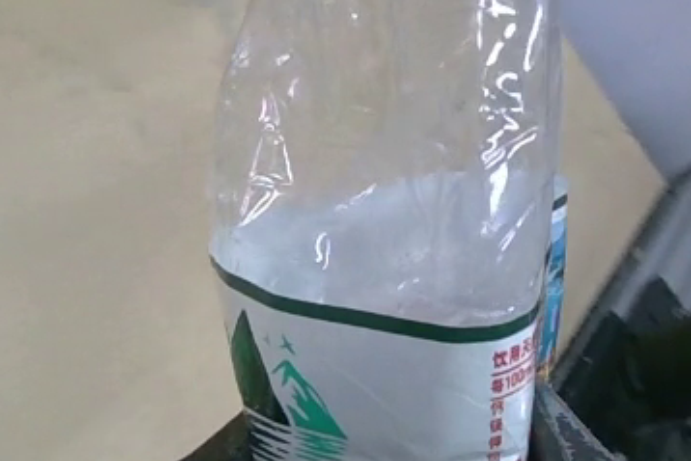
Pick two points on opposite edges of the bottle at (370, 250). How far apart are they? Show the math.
True size ≈ 4.1 cm
Opposite edges: (211, 239), (544, 263)
Size in the image = √((544 - 211)² + (263 - 239)²) = 334 px
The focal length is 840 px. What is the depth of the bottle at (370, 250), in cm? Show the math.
Distance = focal length × true size / size in the image = 840 × 4.1 / 334 = 10.3 cm
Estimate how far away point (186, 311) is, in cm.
34.8
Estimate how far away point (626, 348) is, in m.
0.546
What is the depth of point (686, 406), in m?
0.505
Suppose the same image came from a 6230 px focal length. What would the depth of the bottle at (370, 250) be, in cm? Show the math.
Distance = focal length × true size / size in the image = 6230 × 4.1 / 334 = 76.5 cm
